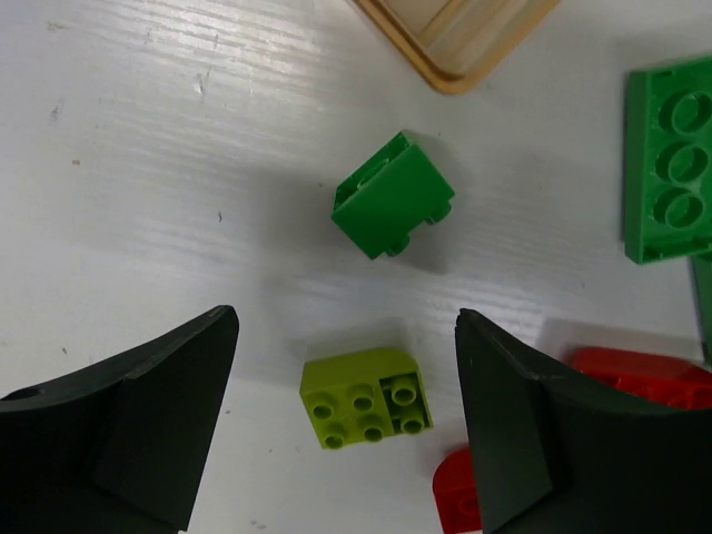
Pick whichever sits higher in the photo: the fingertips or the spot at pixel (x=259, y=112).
The spot at pixel (x=259, y=112).
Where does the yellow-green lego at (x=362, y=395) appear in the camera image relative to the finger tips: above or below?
Below.
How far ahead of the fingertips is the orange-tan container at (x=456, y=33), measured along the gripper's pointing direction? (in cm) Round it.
6
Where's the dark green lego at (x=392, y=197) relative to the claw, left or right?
right
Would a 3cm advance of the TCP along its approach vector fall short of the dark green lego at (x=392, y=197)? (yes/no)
No.
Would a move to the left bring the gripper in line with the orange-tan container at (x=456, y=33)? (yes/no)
No.
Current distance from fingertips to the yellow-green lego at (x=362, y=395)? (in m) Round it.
0.03
